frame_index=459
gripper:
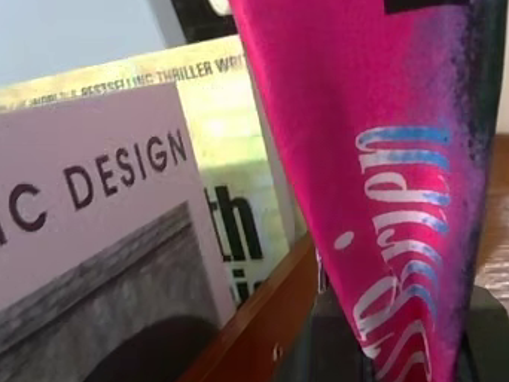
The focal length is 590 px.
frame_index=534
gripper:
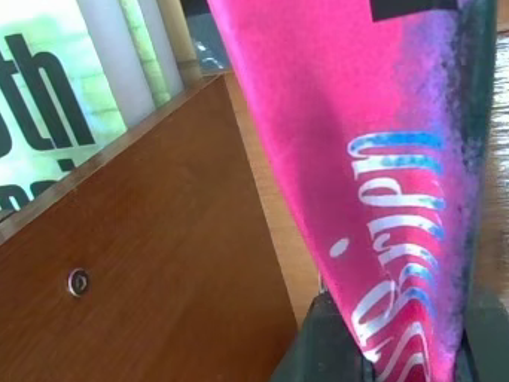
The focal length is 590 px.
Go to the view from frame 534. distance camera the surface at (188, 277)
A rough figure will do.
10 inches, roughly.
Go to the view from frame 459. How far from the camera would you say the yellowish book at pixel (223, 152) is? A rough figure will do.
Roughly 11 inches.
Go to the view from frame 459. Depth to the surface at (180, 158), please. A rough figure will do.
It's about 9 inches away.
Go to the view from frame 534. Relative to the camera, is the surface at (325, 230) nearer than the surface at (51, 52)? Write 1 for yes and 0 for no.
1
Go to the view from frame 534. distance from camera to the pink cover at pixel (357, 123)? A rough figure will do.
I'd estimate 2 inches.
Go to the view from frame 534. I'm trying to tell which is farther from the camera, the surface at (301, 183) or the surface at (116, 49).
Looks like the surface at (116, 49).
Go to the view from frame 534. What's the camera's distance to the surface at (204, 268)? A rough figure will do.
The depth is 10 inches.
